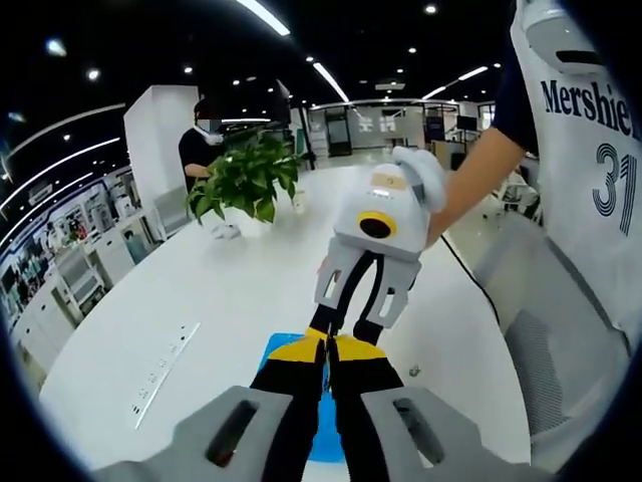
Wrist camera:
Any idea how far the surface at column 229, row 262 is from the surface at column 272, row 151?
approximately 0.37 m
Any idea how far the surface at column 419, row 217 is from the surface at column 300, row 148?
approximately 1.79 m
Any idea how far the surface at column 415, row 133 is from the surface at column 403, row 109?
approximately 0.77 m
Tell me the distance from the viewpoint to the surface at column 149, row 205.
approximately 2.22 m
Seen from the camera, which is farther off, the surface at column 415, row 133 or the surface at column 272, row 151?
the surface at column 415, row 133
